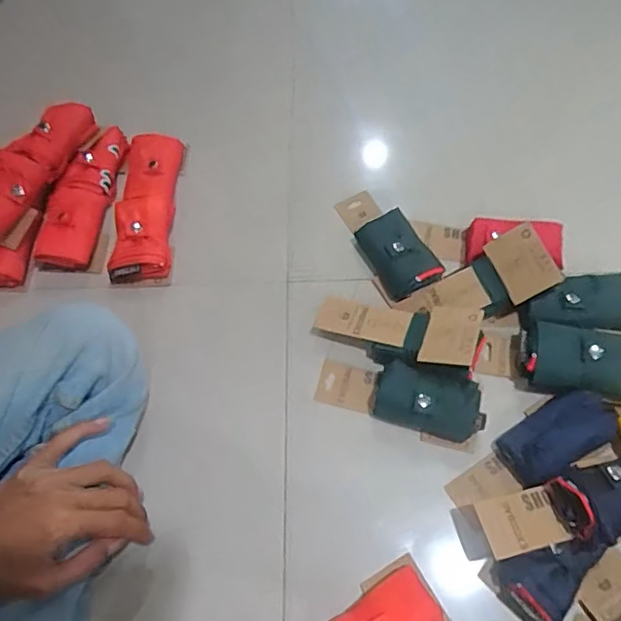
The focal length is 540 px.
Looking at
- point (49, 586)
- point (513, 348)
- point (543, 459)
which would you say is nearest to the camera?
point (49, 586)

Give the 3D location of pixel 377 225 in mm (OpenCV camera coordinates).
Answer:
(73, -92, 593)

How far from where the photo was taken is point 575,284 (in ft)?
1.81

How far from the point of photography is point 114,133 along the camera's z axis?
0.68m

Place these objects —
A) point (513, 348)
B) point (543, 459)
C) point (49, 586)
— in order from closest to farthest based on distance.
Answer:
1. point (49, 586)
2. point (543, 459)
3. point (513, 348)

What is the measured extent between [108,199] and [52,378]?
0.943 ft

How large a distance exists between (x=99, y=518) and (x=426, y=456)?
287 mm

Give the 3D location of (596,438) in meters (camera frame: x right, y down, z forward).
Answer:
(0.252, 0.113, 0.480)

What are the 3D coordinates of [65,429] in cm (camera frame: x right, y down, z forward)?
(-20.1, 9.8, 44.7)

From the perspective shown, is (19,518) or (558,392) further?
(558,392)

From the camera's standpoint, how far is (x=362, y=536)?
48.2 centimetres

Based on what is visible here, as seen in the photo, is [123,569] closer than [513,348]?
Yes

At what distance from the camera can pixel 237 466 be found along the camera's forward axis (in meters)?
0.52

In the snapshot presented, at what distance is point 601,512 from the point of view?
41.1cm

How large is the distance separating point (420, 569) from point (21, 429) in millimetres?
352

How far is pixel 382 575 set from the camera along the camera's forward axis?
46.2 cm

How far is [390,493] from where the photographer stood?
497 millimetres

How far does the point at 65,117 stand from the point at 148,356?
0.33 m

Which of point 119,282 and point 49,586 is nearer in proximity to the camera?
point 49,586

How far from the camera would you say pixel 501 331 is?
21.90 inches

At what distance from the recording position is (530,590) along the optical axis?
427 mm

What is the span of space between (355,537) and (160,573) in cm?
17.3

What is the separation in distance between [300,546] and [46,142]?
1.754 feet
